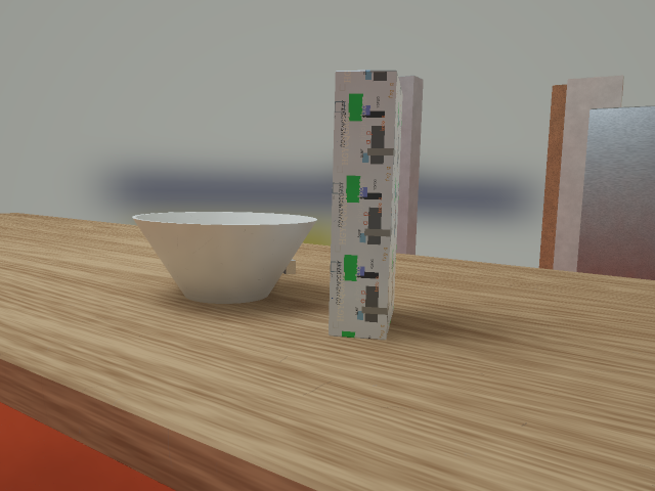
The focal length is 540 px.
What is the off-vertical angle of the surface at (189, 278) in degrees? 32
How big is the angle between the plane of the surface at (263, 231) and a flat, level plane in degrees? 59
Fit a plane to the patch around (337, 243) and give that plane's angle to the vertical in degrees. 0
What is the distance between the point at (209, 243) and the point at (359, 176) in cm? 13
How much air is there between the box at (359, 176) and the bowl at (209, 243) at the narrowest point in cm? 3
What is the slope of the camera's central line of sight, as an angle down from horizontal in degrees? 7
